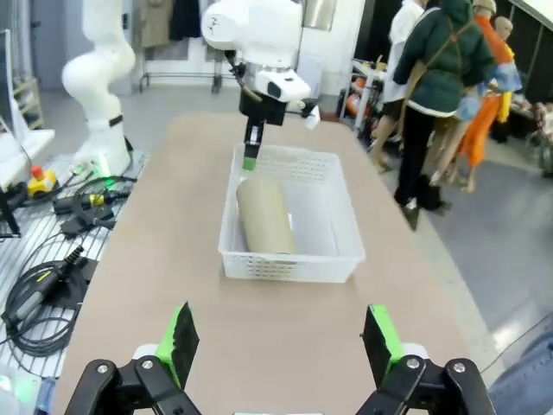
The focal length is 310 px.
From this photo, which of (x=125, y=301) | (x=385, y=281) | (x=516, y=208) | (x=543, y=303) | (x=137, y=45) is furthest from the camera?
(x=137, y=45)

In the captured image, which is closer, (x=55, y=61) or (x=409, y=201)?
(x=409, y=201)

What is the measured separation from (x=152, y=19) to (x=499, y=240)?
4.22 m

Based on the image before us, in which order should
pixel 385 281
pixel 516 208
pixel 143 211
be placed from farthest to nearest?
pixel 516 208, pixel 143 211, pixel 385 281

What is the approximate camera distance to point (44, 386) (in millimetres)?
376

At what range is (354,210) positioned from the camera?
2.130 ft

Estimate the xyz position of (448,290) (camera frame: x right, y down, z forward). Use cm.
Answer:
(100.5, 44.3, 164.7)

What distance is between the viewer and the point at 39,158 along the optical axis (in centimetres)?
212.6

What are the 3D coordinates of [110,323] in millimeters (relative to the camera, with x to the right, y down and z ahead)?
(-237, 150, 376)

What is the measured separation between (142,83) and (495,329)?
4.40 metres

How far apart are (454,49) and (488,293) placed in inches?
59.67

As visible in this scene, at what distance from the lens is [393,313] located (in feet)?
1.49

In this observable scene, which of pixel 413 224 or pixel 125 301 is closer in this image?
pixel 125 301

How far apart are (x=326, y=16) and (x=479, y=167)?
2.57m

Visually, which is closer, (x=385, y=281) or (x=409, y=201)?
(x=385, y=281)

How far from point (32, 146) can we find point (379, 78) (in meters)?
2.69

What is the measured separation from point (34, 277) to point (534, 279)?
2808mm

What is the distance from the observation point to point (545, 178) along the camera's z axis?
11.245 ft

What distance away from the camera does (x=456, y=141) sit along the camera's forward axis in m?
1.96

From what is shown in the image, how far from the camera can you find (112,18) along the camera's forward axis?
598mm

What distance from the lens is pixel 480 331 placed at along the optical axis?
1.42 meters

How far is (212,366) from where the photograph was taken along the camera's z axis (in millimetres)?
358

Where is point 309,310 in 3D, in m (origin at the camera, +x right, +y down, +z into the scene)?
(0.044, 0.138, 0.444)
